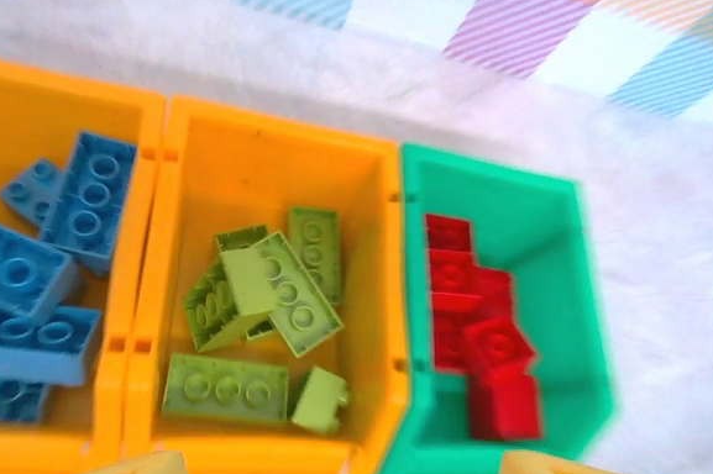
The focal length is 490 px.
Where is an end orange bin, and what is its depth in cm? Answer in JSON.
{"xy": [237, 168], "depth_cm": 27.3}
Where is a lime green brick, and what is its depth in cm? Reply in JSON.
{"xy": [204, 388], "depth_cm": 25.1}
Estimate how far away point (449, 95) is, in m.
0.396
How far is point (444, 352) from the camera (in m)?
0.297
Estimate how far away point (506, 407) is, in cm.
28.6
